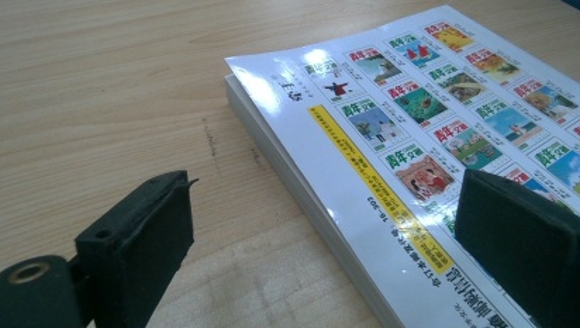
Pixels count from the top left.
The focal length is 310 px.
Seen from the camera, pixel (114, 13) lies at a depth of 0.24 m.
Judging by eye, pixel (300, 314) is 0.12 m from the camera.
The estimated depth of pixel (220, 306) from the camera is 0.12 m.
The camera sees pixel (432, 301) at a depth of 0.11 m.
Pixel (555, 166) appears at a camera distance of 0.15 m.
Measured from the camera, pixel (242, 107) is 0.17 m away.
